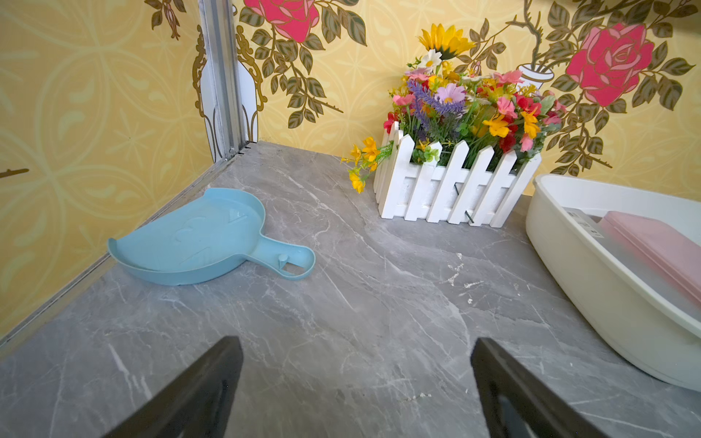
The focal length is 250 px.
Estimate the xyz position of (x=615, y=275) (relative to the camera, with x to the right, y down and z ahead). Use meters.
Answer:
(0.242, 0.055, 0.225)

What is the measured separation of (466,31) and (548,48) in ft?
0.458

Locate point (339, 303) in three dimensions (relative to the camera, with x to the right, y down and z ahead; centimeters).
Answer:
(-1.3, 8.5, 24.3)

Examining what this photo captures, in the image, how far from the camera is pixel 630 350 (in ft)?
0.744

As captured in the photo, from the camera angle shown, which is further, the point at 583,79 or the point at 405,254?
the point at 583,79

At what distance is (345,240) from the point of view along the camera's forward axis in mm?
315

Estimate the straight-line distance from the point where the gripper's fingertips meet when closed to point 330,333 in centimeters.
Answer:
13.6

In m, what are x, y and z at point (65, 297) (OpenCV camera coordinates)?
(-0.283, 0.079, 0.242)

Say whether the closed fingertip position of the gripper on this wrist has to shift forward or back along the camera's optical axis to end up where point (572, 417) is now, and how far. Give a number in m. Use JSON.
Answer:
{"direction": "back", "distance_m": 0.036}

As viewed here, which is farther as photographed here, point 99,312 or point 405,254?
point 405,254

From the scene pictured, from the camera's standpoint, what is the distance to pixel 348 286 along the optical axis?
0.261 m

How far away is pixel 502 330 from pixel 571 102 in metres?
0.433

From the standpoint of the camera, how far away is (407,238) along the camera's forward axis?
0.338m

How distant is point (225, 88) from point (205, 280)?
36.2cm

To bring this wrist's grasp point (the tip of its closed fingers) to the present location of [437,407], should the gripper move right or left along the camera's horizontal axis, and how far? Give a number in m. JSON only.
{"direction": "right", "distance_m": 0.065}

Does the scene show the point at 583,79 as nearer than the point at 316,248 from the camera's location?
No

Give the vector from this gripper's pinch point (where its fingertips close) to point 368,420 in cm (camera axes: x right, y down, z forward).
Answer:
(1.1, 8.9, 7.9)

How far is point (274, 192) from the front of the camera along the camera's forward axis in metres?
0.373

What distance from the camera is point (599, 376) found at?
225 mm

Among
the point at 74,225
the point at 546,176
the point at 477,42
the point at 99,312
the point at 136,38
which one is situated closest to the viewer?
the point at 99,312

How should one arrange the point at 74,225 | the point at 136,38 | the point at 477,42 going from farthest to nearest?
the point at 477,42, the point at 136,38, the point at 74,225

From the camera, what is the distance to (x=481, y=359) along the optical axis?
0.296 feet

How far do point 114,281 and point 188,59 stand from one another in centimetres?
32.3

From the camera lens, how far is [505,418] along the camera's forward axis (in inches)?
3.16

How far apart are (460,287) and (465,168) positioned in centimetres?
15.3

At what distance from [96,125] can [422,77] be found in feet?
1.189

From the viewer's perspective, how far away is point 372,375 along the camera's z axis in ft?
0.649
